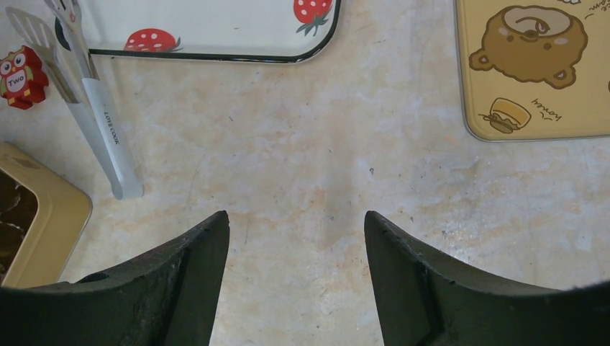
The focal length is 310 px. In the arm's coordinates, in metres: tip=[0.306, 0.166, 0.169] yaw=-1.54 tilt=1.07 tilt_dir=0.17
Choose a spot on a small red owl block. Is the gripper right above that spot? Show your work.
Small red owl block: pixel (24, 82)
Where the gripper would land: (339, 224)
Error right in the image ~ -0.385 m
Error up in the image ~ 0.172 m
Image right, in the arm's axes = (cos(yaw), sin(yaw)) = (cos(-1.54), sin(-1.54)) = (0.031, -1.000)
Image up, in the arm's axes = (-sin(yaw), cos(yaw)) = (1.000, 0.031)
Move = error right * image right + error up * image up = -0.385 * (0.031, -1.000) + 0.172 * (1.000, 0.031) = (0.160, 0.390) m
Target = tip + move = (0.306, 0.166) + (0.160, 0.390) = (0.466, 0.556) m
Length of the move = sqrt(0.160**2 + 0.390**2) = 0.422 m
Lined up (within 0.02 m)? 0.422 >= 0.02, so no
